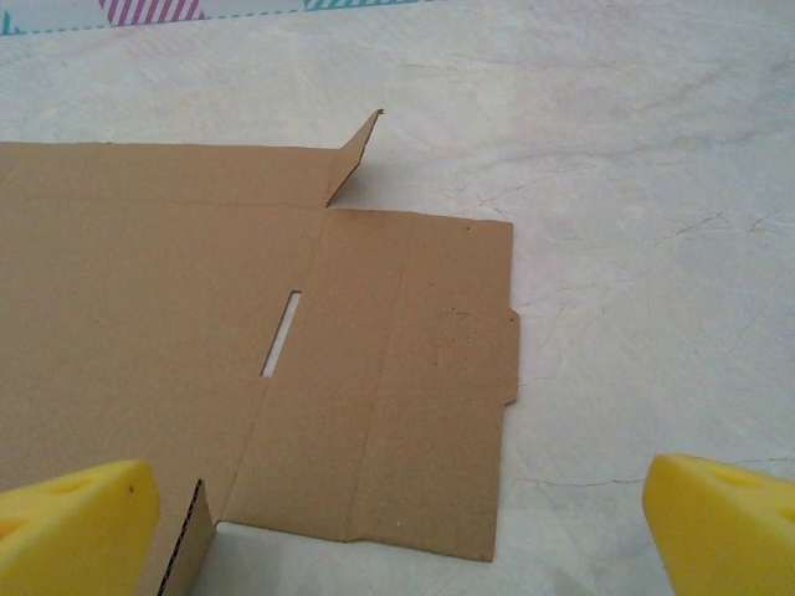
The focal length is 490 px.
**how far the cardboard near (155, 260) from gripper fingers
In millimeters, please. Just the number.**
178

